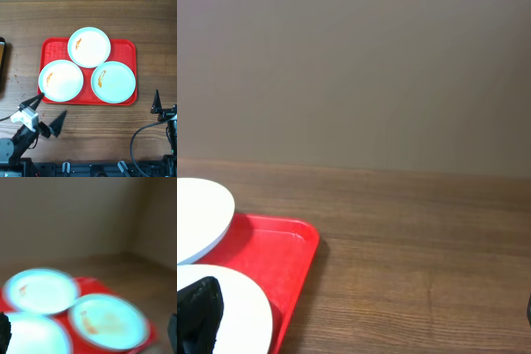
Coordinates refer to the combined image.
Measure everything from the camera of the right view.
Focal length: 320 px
L/R offset from the gripper to the tray located at (x=275, y=257):
119 mm to the left
fingertip advance needed to reach the tray located at (x=275, y=257):
229 mm
